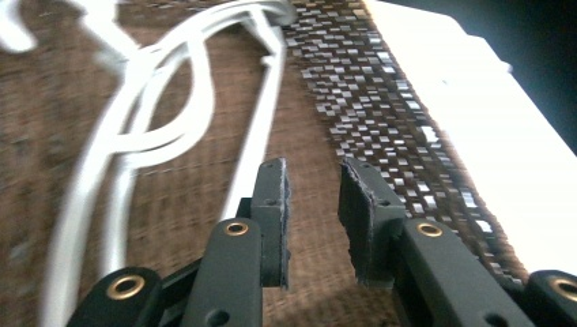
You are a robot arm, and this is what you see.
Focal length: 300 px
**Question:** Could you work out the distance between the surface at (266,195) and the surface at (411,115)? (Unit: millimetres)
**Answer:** 192 mm

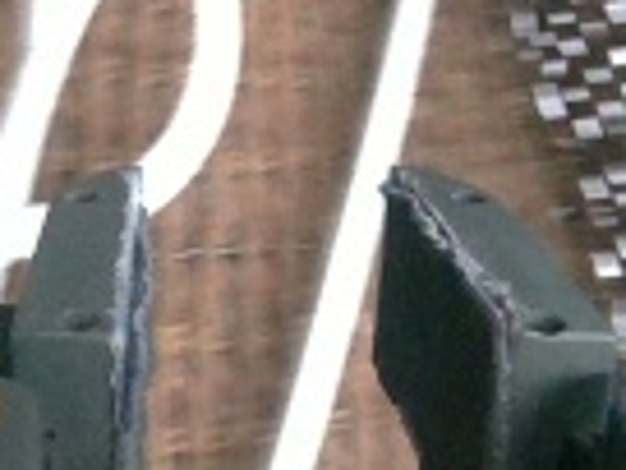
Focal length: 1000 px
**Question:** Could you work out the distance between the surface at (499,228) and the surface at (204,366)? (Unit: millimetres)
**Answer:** 166 mm

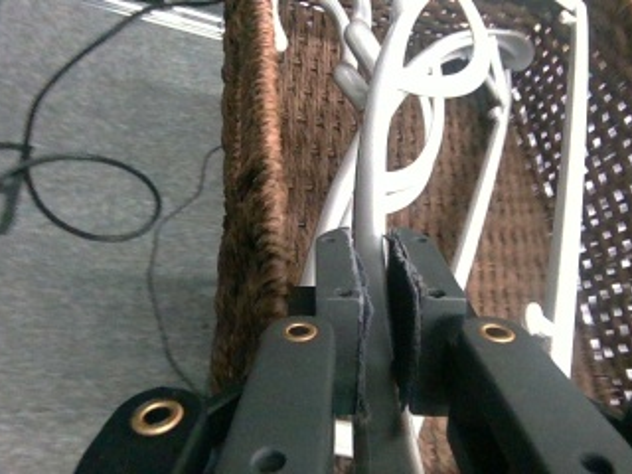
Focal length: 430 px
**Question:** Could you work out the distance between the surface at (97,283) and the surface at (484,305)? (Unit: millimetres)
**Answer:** 762 mm

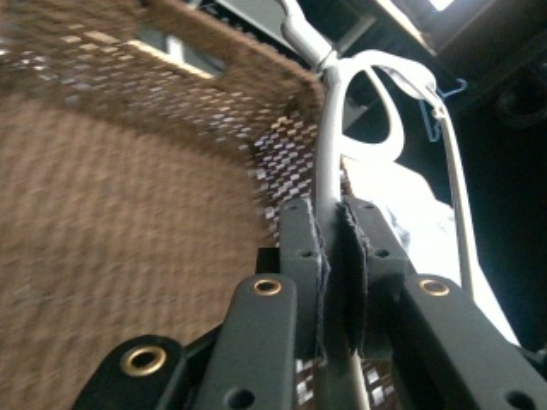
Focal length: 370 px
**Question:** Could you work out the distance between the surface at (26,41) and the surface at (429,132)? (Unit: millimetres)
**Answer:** 1615 mm

